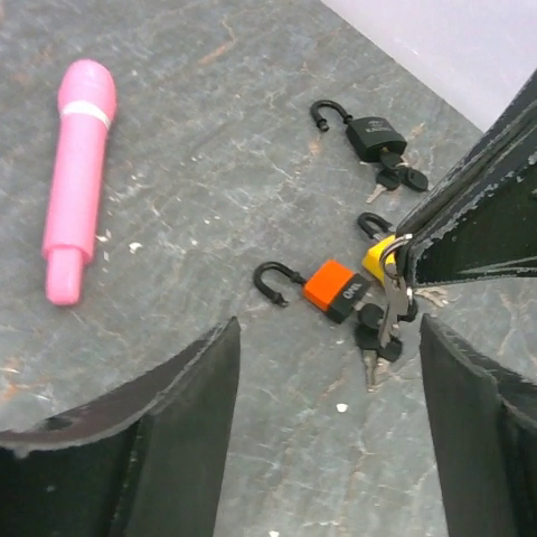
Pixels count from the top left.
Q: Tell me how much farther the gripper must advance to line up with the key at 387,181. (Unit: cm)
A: 33.2 cm
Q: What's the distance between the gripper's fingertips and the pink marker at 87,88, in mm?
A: 370 mm
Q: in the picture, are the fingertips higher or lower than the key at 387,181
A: lower
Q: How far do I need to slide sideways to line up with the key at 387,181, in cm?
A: right 5.8 cm
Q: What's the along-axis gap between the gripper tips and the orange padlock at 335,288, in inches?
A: 6.4 in
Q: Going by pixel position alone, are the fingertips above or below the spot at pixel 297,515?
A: above
